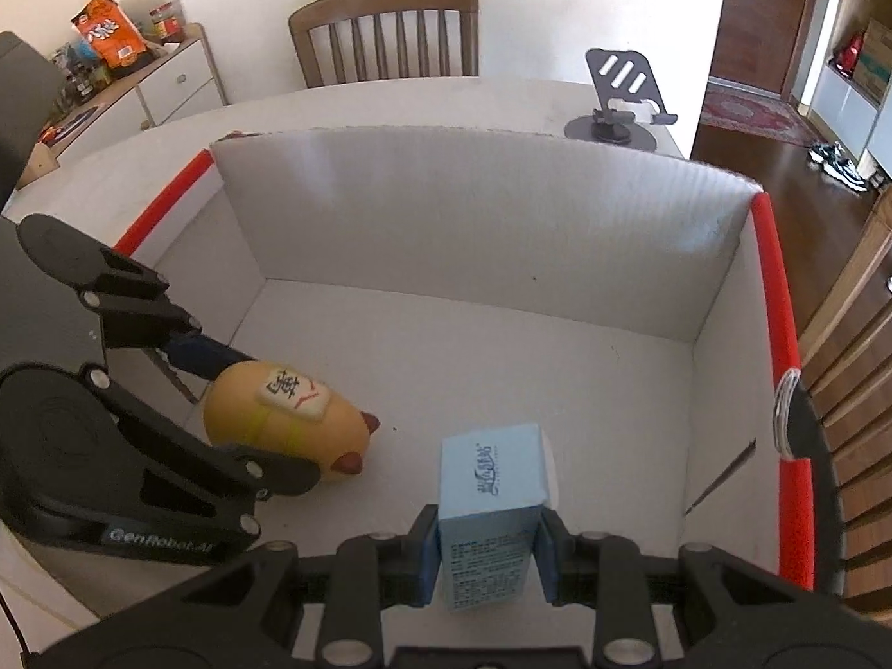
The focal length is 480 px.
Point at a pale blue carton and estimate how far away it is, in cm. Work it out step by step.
Pixel: (494, 484)
Edges: (438, 521), (540, 512)
Apparent size = √((540 - 438)² + (521 - 512)²) = 102 px
Actual size ≈ 2.5 cm
Distance from the camera = focal length · actual size / apparent size = 480 · 2.5 / 102 = 11.8 cm
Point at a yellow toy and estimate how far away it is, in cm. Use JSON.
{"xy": [266, 406], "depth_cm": 17.9}
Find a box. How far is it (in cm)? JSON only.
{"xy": [462, 281], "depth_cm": 25.6}
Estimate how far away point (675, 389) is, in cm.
23.7
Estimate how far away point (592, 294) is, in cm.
23.9
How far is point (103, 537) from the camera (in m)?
0.084
